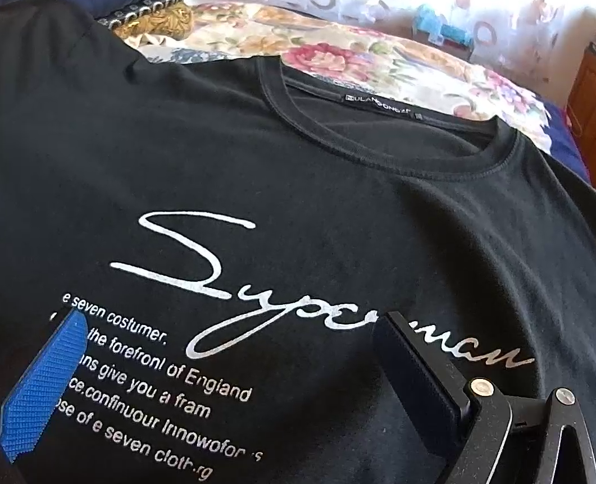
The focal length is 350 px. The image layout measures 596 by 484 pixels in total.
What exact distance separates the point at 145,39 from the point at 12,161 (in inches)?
8.17

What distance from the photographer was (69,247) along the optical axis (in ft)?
0.45

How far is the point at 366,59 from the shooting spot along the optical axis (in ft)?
3.07

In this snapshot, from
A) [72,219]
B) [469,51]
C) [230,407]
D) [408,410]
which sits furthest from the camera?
[469,51]

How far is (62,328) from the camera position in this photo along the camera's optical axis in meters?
0.08

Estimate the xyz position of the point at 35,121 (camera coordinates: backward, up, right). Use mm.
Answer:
(-170, 79, -170)

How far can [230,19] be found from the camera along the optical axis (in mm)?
1006

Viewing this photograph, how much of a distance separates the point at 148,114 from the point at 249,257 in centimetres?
13.1

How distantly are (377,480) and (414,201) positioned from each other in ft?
0.44

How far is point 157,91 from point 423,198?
7.71 inches

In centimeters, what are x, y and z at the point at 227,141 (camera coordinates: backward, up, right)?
(-19.4, 5.9, -4.0)

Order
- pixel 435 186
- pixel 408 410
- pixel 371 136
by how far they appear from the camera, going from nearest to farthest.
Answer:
1. pixel 408 410
2. pixel 435 186
3. pixel 371 136

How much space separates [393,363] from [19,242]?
0.17m

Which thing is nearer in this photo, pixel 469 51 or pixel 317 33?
pixel 317 33

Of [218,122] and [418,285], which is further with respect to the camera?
[218,122]

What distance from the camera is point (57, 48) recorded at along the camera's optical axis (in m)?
0.18

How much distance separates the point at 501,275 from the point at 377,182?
84 mm

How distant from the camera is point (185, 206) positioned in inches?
6.38

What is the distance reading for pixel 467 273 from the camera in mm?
152

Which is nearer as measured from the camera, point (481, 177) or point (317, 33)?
point (481, 177)

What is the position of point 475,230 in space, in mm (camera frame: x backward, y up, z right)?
(-163, 4, 93)

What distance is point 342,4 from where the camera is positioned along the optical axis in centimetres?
156.3

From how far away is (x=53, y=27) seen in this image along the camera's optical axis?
6.87 inches
